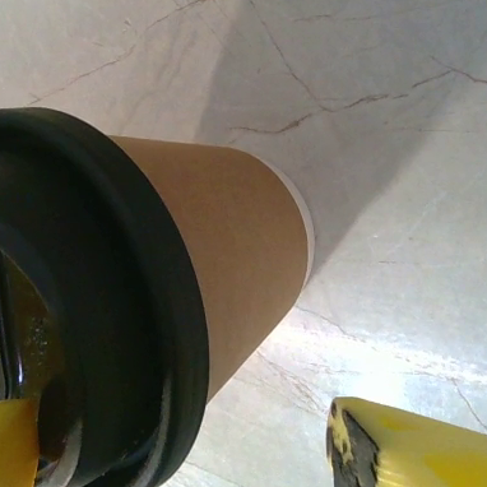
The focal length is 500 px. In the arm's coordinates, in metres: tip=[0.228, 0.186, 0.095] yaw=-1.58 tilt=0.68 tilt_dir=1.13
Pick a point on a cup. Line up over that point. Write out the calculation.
Cup: pixel (218, 246)
Spot straight below the gripper: (181, 423)
Gap right in the picture ~ -0.003 m
Gap up in the picture ~ 0.029 m
Picture right, in the arm's axes = (cos(yaw), sin(yaw)) = (cos(-1.58), sin(-1.58)) = (-0.009, -1.000)
Picture up, in the arm's axes = (-sin(yaw), cos(yaw)) = (1.000, -0.009)
Move = gap right * picture right + gap up * picture up = -0.003 * (-0.009, -1.000) + 0.029 * (1.000, -0.009) = (0.029, 0.003) m
Goal = tip + move = (0.228, 0.186) + (0.029, 0.003) = (0.257, 0.189) m
Length of the move = sqrt(0.029**2 + 0.003**2) = 0.029 m
Already lined up (within 0.02 m)? 0.029 >= 0.02, so no
